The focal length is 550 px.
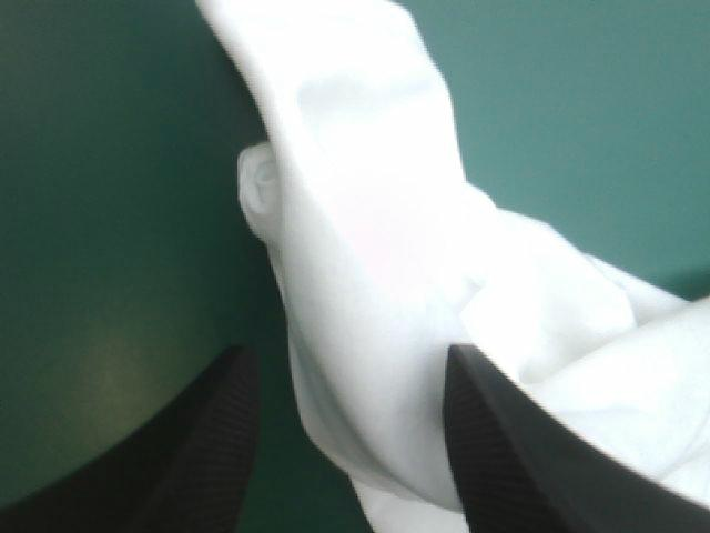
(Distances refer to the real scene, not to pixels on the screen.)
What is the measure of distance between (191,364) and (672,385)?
14.4cm

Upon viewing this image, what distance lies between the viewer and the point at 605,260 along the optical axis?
18.0 cm

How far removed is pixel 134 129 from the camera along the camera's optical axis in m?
0.170

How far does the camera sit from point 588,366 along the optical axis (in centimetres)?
15.7

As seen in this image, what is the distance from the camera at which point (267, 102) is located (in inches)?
4.96

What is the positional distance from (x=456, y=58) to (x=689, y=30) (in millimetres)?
75

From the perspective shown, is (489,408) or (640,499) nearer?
(640,499)

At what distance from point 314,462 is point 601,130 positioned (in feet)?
0.464

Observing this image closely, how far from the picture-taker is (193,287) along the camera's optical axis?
174 mm

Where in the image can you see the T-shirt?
(366,168)

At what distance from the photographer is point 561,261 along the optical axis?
6.73 inches

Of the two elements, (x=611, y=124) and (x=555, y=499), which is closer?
(x=555, y=499)

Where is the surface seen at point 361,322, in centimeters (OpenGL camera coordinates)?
(0.2, -1.9, -12.3)

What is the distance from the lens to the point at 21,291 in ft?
0.564

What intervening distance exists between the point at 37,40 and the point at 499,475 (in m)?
0.173

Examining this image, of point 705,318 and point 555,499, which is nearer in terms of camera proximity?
point 555,499

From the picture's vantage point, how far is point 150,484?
0.068m

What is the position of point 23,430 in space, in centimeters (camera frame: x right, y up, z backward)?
(-10.3, -6.0, -17.5)
